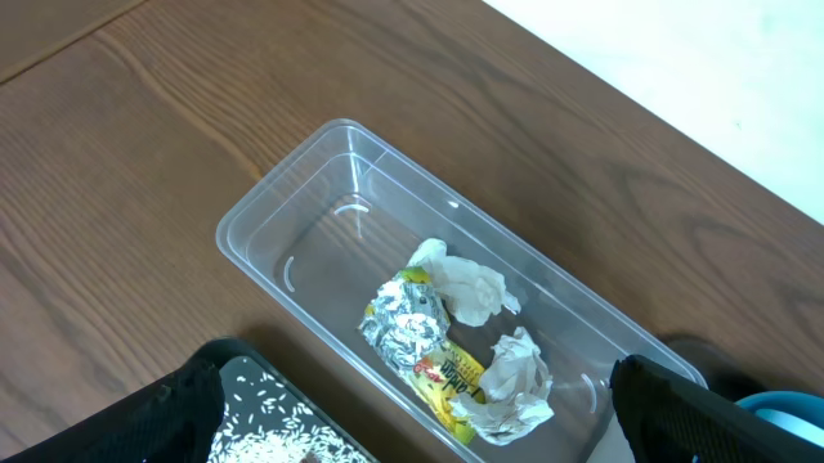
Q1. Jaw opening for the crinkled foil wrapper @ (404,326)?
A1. 6.6 cm

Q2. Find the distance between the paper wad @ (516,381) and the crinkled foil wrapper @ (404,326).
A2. 9.5 cm

